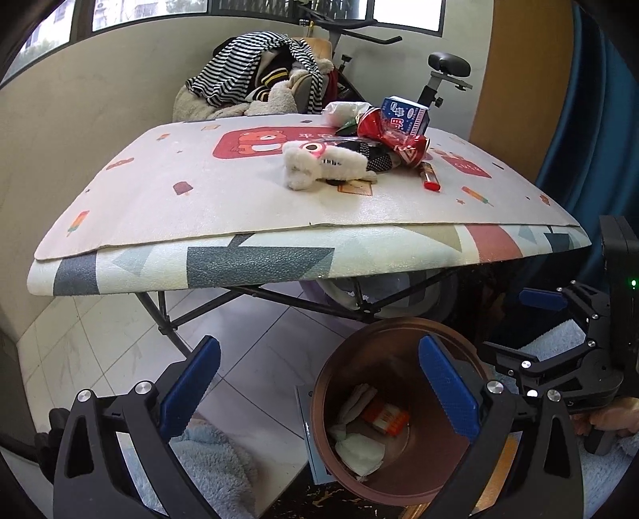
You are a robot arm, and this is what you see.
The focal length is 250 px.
**Checking: how far is the folding table seen at (256, 264) from my camera right now?**
~7.1 in.

**Work out how far the exercise bike seen at (443, 72) is from the camera's viewpoint.**
~29.0 in.

**Which of point (201, 74) and point (480, 199) is at the front, depth-wise?**
Point (480, 199).

